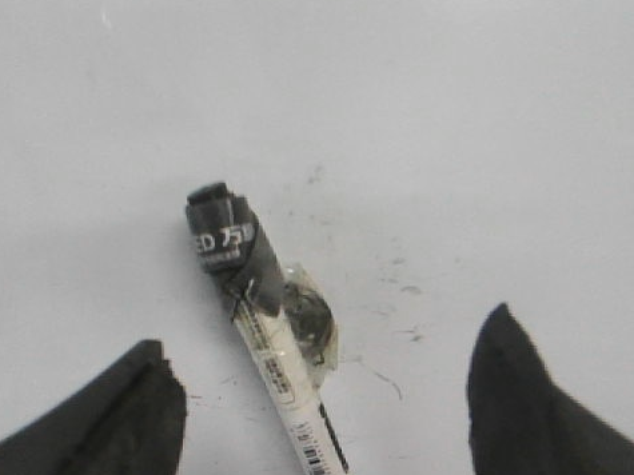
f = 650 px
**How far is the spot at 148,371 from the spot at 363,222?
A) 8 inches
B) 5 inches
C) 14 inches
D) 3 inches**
B

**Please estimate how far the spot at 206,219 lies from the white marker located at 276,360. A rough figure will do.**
2 inches

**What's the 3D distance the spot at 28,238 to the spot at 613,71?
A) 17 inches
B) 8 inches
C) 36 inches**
B

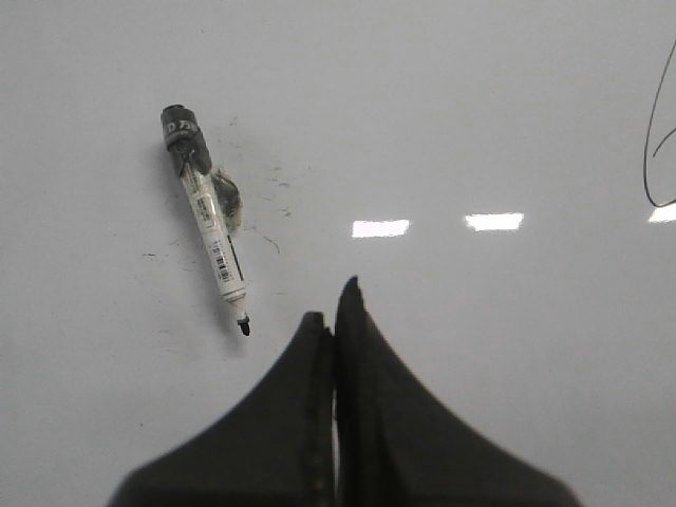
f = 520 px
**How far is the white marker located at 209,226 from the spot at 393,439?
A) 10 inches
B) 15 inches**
A

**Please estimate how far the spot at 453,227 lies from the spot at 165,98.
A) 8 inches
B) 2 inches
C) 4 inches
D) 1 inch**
A

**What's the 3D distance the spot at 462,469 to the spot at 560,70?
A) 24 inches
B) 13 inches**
B

